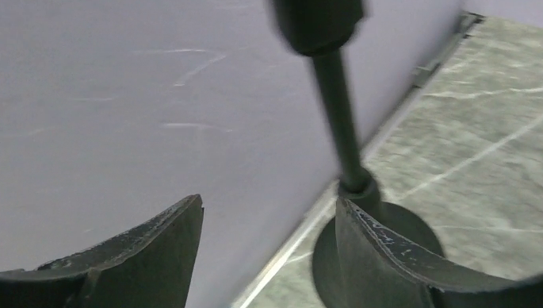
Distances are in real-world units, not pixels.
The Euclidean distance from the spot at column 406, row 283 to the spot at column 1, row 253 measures 180 millimetres.
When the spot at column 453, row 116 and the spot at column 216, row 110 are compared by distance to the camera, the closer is the spot at column 216, row 110.
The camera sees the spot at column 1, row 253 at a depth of 159 millimetres.
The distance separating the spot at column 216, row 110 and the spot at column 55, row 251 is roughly 114 millimetres.
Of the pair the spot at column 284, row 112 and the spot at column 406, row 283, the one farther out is the spot at column 284, row 112.
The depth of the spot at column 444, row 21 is 392 millimetres.
